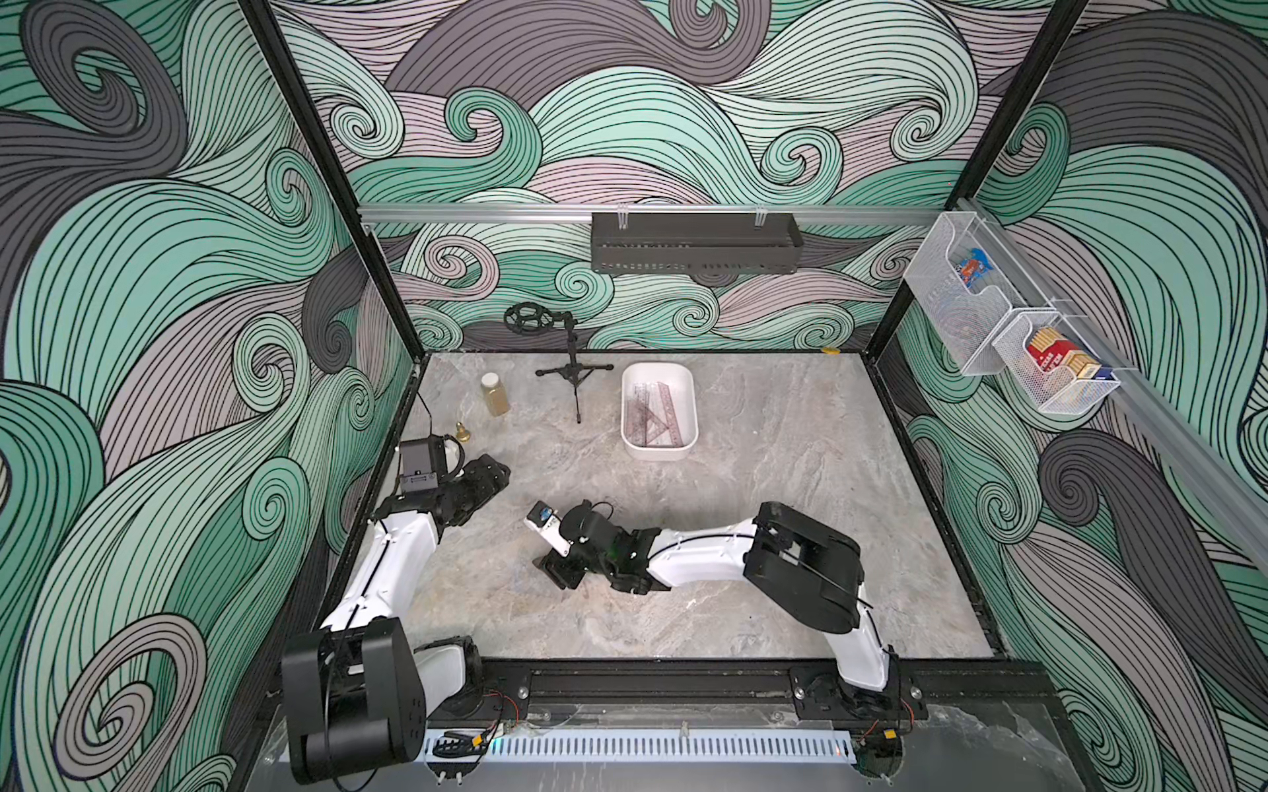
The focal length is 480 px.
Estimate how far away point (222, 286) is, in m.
0.674
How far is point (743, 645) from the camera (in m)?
0.799
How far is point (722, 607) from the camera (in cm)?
83.8
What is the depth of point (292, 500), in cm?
81.2
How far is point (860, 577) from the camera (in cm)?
53.8
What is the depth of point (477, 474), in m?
0.779
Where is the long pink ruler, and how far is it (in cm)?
(672, 421), 108.6 cm
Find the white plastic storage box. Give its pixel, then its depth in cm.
(659, 404), 112.4 cm
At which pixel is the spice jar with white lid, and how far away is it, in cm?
(498, 402), 108.5 cm
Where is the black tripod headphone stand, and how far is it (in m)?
(533, 318), 0.943 m
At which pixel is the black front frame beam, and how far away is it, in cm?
(661, 684), 77.4 cm
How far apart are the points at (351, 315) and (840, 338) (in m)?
1.158
